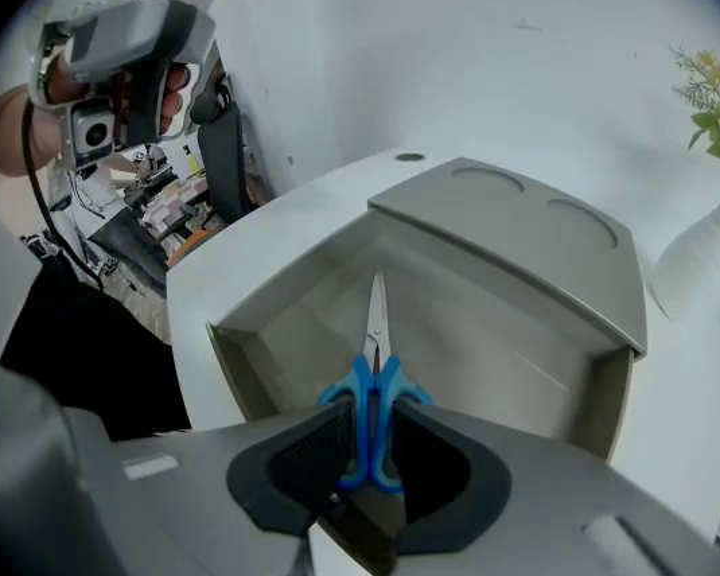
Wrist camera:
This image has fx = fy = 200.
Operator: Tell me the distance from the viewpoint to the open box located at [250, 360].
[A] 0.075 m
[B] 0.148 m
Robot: B
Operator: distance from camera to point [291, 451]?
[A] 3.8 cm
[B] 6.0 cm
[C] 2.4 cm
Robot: B
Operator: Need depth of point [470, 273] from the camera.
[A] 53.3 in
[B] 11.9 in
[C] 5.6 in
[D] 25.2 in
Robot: C
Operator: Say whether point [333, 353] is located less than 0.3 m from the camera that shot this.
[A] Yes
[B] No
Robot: A
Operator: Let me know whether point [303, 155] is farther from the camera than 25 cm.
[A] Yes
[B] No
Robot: A
